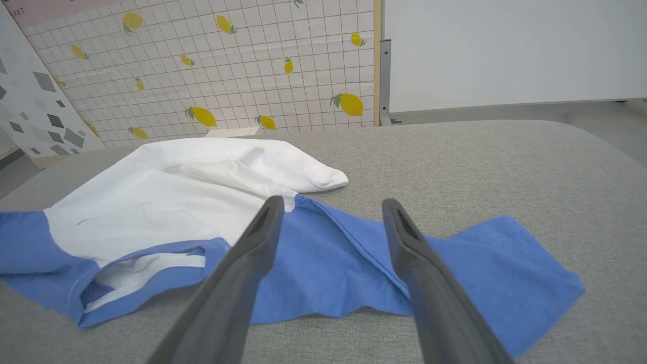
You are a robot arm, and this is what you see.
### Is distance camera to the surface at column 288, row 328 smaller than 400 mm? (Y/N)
Y

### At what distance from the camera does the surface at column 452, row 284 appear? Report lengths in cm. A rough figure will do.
7 cm

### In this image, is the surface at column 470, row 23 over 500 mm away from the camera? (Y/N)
Y

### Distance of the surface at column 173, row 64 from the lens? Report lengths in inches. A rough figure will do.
34 in

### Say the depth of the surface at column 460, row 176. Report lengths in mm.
303 mm

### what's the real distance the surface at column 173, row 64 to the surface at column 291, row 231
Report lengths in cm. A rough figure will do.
93 cm

